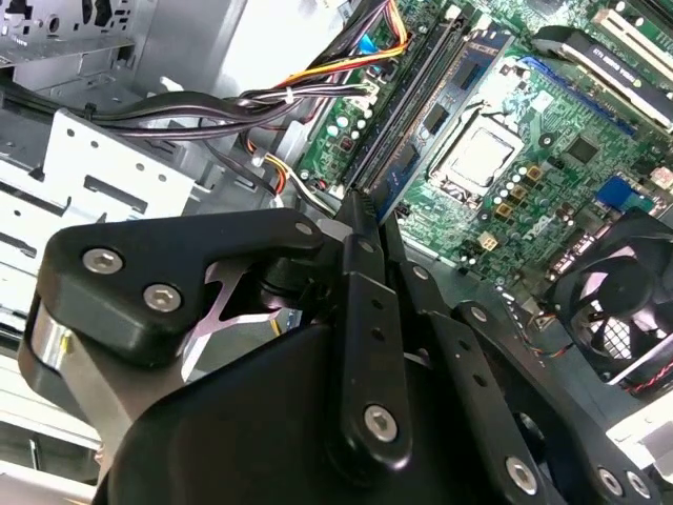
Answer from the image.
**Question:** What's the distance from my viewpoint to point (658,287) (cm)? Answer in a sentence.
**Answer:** The distance from the camera to point (658,287) is 26 cm.

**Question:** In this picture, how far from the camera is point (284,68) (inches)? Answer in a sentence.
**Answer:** Relative to the camera, point (284,68) sits at a depth of 12 in.

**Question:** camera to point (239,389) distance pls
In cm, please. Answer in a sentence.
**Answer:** The distance from the camera to point (239,389) is 7 cm.

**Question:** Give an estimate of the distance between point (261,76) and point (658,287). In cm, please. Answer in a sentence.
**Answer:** Measured point to point, point (261,76) and point (658,287) are 31 cm apart.

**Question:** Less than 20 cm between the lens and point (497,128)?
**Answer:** No

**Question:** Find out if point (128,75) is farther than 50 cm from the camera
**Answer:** No

